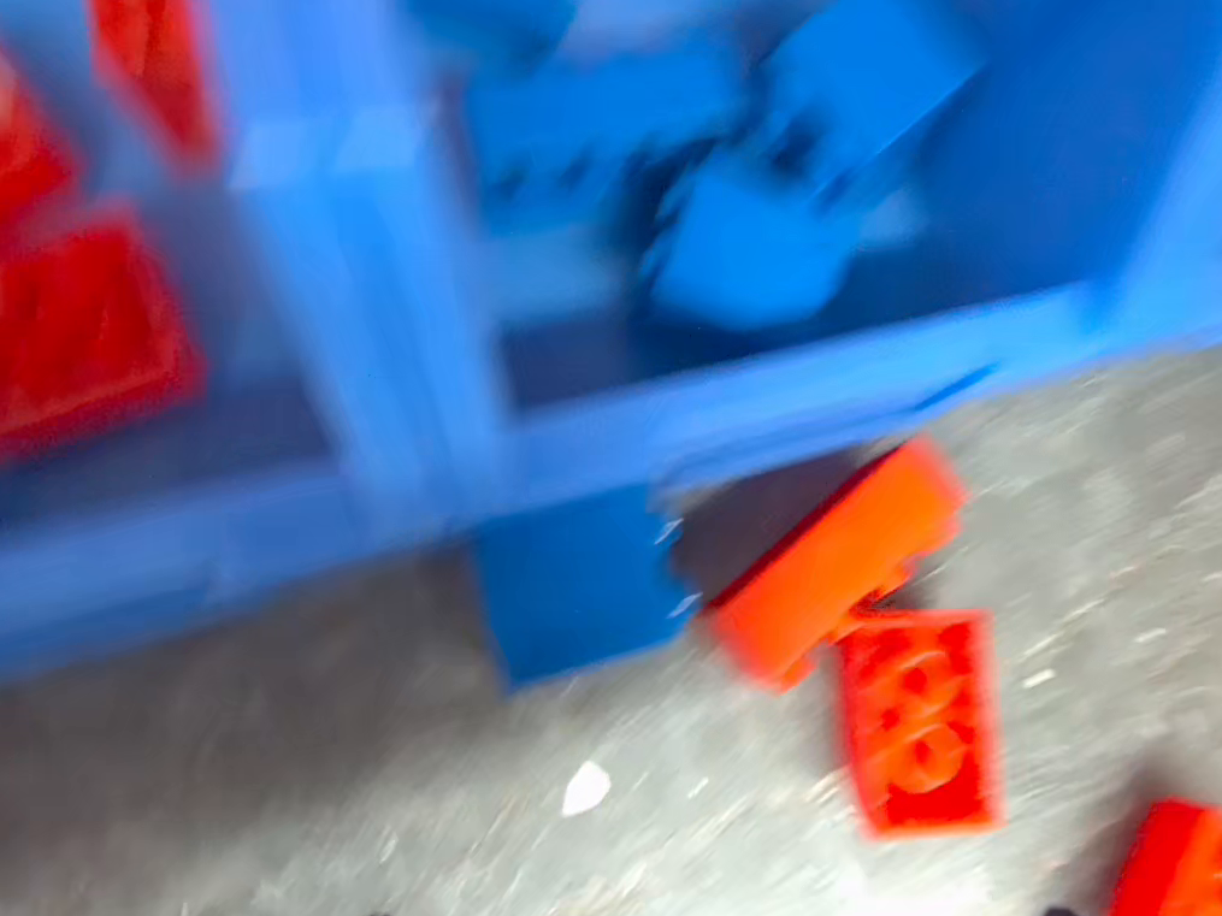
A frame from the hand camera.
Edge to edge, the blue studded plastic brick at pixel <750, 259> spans 4.4cm.
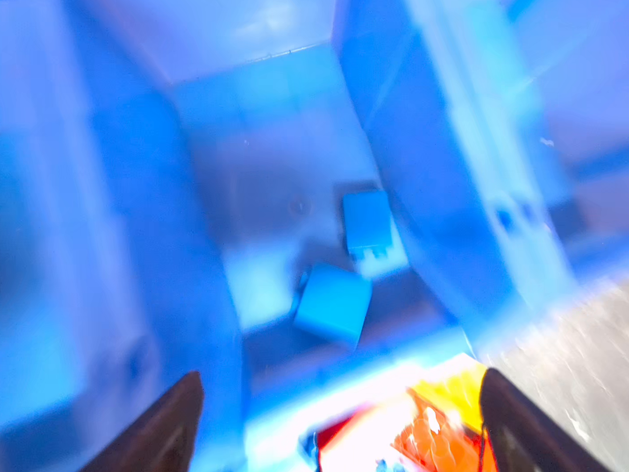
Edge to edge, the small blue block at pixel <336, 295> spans 4.1cm.
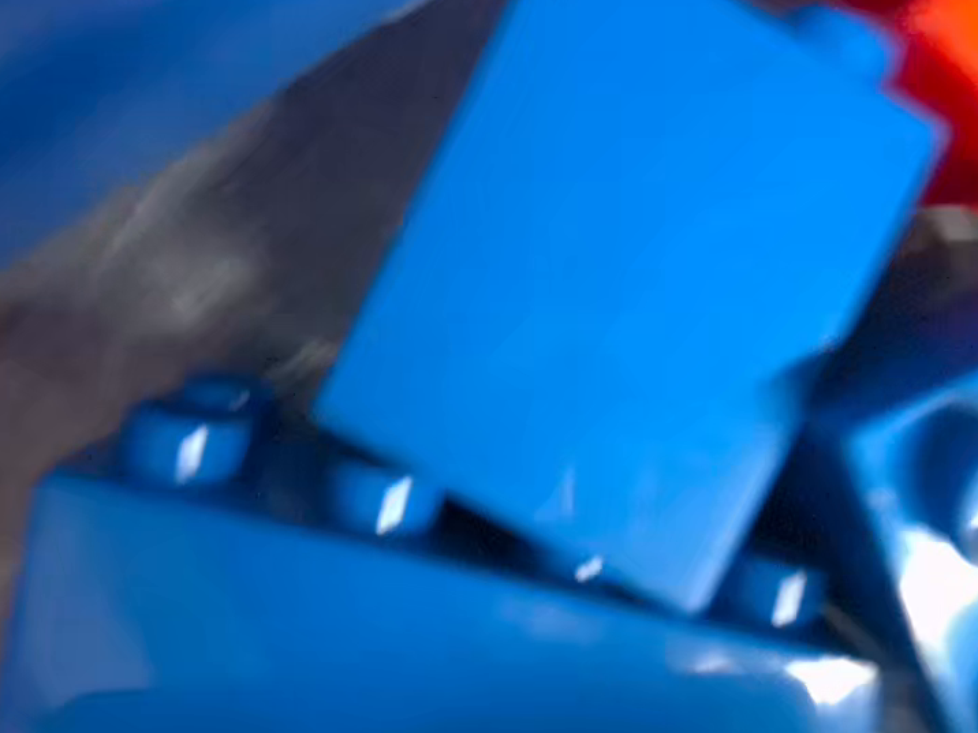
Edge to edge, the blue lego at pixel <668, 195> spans 3.1cm.
